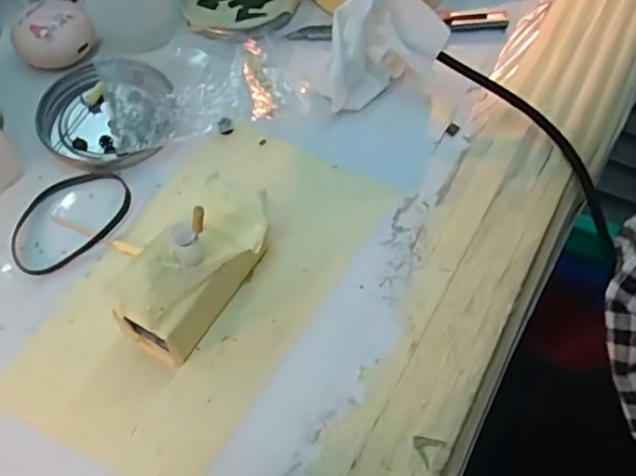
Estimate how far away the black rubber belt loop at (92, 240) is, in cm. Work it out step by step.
Opposite edges: (11, 258), (126, 183)
Real span ≈ 7.3 cm
Span in pixels = √((126 − 11)² + (258 − 183)²) = 137 px
Focal length ≈ 560 px
Depth = focal length × real span ÷ span in pixels = 560 × 7.3 ÷ 137 = 29.8 cm
